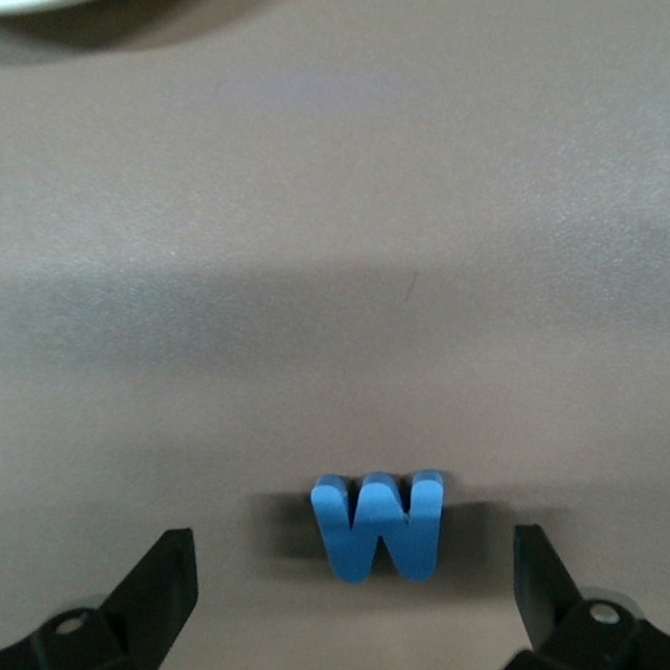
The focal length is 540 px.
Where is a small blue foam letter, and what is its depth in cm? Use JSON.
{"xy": [352, 531], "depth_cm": 15.8}
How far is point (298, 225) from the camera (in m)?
0.156
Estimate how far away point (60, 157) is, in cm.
15.9
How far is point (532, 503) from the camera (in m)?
0.161
